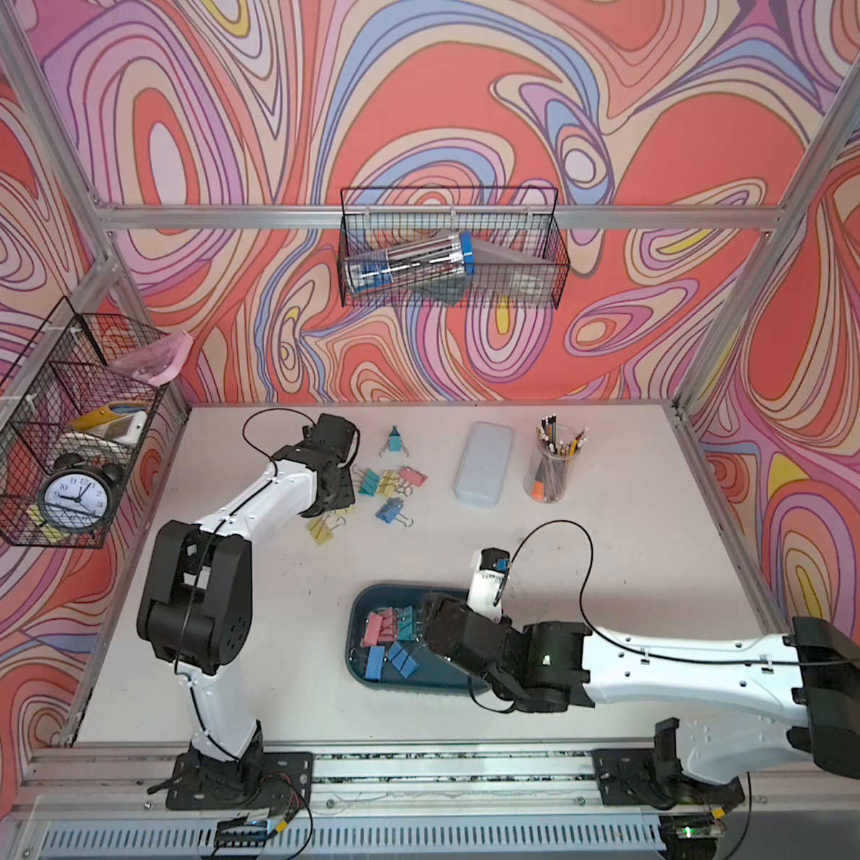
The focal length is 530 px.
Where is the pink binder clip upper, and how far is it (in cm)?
(416, 479), 107.9 cm
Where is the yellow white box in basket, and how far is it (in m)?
(125, 423), 0.748 m
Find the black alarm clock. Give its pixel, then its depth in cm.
(76, 498), 68.6 cm
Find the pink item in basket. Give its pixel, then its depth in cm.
(157, 362), 78.6 cm
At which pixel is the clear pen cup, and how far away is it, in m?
(555, 448), 0.933 m
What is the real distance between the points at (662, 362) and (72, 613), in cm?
127.2
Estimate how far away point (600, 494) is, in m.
1.074
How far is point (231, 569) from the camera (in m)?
0.490
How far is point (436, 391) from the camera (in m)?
1.249
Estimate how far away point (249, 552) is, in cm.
50.5
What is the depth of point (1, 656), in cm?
72.2
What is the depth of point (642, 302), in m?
1.073
